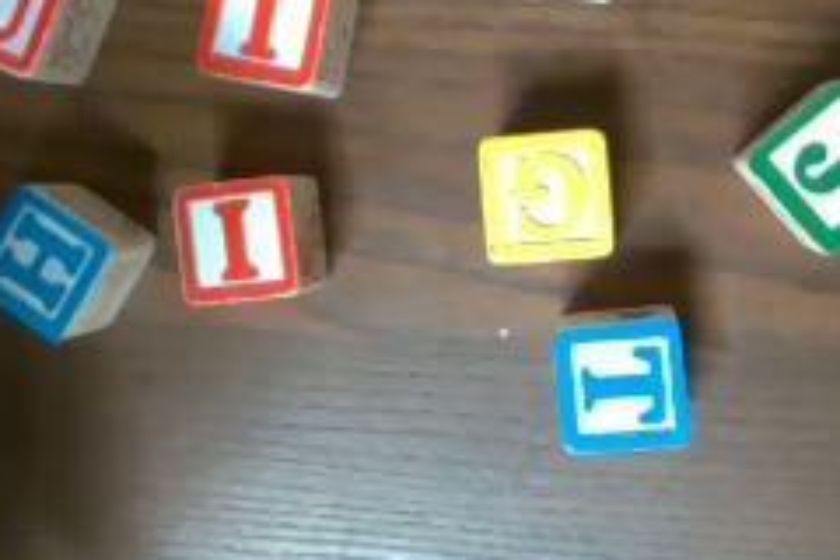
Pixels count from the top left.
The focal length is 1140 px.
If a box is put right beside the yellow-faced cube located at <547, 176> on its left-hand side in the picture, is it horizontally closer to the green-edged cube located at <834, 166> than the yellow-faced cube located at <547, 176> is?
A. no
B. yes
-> A
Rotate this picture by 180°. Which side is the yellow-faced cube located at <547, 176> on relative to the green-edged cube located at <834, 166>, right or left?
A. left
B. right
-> B
